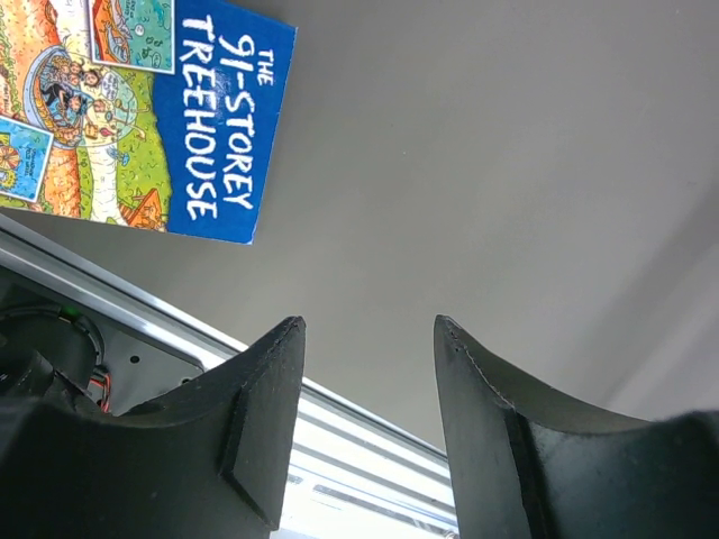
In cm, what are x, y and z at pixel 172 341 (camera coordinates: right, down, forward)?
(-14.0, 5.2, 31.7)

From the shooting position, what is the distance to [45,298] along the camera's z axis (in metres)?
0.267

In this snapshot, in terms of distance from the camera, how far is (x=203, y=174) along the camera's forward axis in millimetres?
256

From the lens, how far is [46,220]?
0.857ft

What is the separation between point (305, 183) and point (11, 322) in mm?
192

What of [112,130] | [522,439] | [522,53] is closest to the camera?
[522,439]

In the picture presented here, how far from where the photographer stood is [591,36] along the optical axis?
0.341 meters

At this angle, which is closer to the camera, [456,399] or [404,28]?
[456,399]

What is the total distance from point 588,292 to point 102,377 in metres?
0.444

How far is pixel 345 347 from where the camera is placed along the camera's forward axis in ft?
1.222

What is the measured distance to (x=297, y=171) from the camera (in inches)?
11.88

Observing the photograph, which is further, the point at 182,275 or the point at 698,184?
the point at 698,184

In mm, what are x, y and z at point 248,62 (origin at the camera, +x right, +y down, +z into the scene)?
(-65, -116, 244)

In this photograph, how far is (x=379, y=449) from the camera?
17.08 inches

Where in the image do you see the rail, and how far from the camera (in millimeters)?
[337,438], 409 millimeters

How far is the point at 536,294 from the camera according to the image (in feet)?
1.405

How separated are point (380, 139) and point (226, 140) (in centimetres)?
11.1

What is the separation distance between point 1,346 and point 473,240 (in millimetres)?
321
